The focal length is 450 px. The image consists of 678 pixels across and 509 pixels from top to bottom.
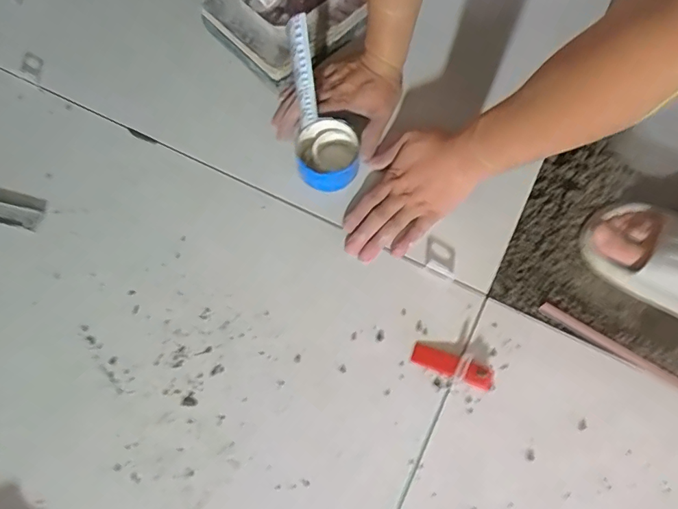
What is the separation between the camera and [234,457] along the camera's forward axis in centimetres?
45.8

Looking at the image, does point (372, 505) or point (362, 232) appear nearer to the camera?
point (372, 505)

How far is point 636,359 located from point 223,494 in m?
0.45

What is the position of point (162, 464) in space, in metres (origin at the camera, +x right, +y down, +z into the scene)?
(-0.183, 0.217, 0.456)

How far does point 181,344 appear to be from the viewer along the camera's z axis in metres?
0.49

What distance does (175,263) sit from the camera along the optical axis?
0.52m

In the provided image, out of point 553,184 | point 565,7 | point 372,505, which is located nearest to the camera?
point 372,505

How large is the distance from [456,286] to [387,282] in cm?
7.8

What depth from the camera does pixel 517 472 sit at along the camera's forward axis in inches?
17.91

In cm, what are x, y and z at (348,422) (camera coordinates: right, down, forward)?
(1.0, 17.6, 47.2)

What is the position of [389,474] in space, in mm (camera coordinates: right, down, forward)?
(50, 222, 456)

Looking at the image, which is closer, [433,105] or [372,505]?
[372,505]

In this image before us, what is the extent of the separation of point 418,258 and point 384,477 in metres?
0.23

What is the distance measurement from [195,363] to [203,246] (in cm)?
13.7

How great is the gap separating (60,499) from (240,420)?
196mm

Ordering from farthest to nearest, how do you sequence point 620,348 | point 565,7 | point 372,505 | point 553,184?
point 565,7 > point 553,184 > point 620,348 > point 372,505

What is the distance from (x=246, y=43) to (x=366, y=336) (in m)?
0.40

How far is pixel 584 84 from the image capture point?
30.2 centimetres

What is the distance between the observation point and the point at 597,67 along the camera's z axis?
29.2 centimetres

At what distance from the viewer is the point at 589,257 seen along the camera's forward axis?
507 millimetres

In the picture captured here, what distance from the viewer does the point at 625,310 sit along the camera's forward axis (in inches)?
20.02

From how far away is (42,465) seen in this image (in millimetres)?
456
